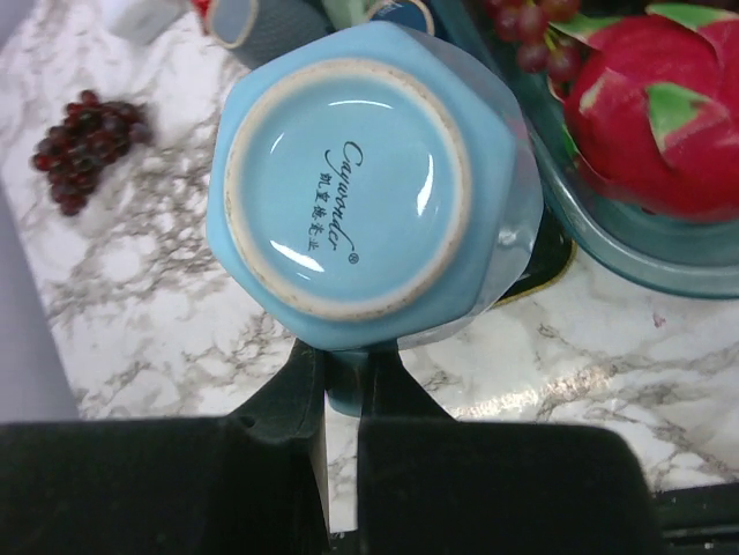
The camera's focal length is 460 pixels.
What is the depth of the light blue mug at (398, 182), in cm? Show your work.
Real size ≈ 6.7 cm
Edges: (208, 236), (529, 145)
Apparent size = √((529 - 208)² + (236 - 145)²) = 334 px
Distance = focal length × real size / apparent size = 460 × 6.7 / 334 = 9.2 cm
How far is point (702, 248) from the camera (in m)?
0.273
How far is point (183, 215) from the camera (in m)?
0.483
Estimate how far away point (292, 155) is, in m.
0.091
